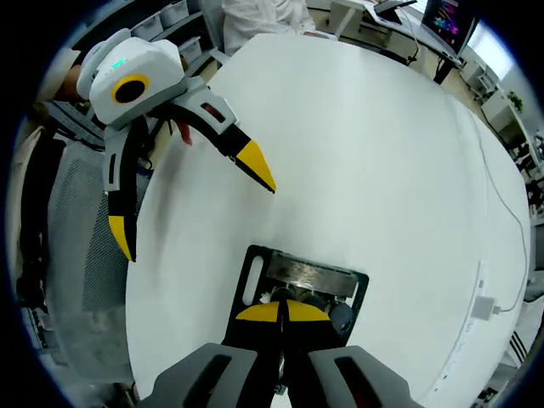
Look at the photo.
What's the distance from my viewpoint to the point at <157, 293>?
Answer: 18.6 centimetres.
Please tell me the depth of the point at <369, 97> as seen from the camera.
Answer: 22.3 centimetres.
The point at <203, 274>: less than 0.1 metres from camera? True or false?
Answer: False.
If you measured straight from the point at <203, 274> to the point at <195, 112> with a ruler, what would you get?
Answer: 16.9 centimetres.
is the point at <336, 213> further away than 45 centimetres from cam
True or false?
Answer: False.
